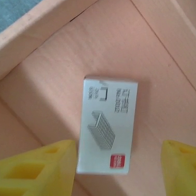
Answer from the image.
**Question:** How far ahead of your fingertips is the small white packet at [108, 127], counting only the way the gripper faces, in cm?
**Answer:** 2.1 centimeters from the fingertips.

